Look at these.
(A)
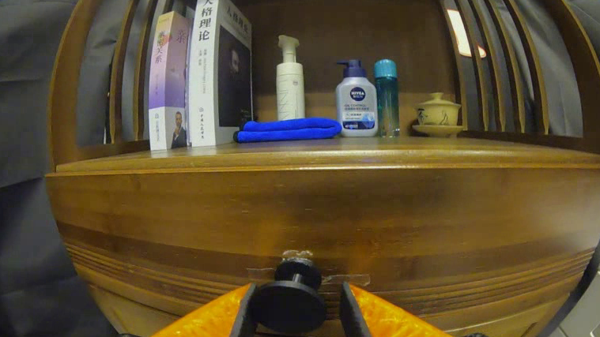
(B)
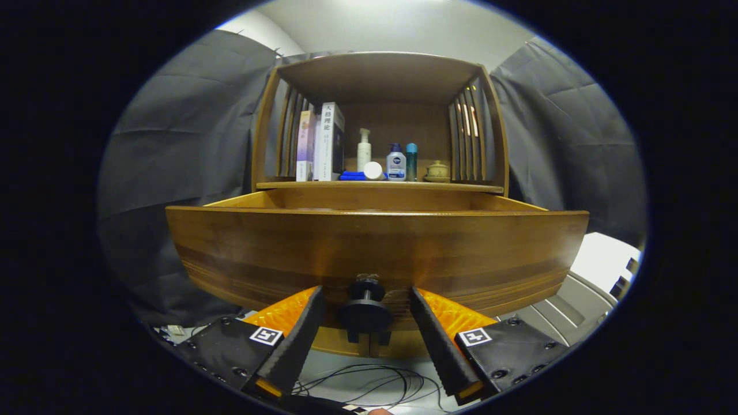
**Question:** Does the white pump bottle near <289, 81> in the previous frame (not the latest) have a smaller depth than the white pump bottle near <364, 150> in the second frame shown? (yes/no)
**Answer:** yes

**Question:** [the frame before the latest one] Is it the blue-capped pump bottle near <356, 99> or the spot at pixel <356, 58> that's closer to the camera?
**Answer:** the blue-capped pump bottle near <356, 99>

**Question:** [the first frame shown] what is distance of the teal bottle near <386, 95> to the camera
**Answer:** 36.7 cm

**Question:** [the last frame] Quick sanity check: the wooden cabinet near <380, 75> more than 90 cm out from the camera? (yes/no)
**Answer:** no

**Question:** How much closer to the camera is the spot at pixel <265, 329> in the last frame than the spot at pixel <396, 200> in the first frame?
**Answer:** 7.5 cm

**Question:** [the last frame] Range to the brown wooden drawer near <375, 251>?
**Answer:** 13.9 cm

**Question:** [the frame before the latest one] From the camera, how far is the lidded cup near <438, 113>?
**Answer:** 35.7 cm

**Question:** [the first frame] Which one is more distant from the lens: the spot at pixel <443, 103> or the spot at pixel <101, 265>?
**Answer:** the spot at pixel <443, 103>

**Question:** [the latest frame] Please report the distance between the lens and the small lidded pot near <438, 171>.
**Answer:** 56.3 cm

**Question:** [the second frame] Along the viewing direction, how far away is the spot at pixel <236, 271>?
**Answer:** 15.1 cm

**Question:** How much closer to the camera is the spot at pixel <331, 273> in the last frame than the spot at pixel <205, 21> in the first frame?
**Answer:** 13.7 cm

